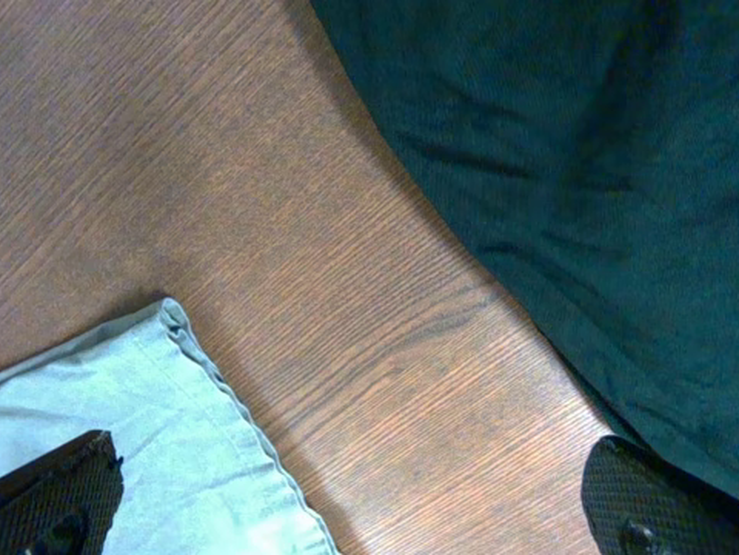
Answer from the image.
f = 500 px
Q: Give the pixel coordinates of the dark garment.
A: (602, 184)
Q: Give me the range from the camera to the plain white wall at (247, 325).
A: I don't see a plain white wall.
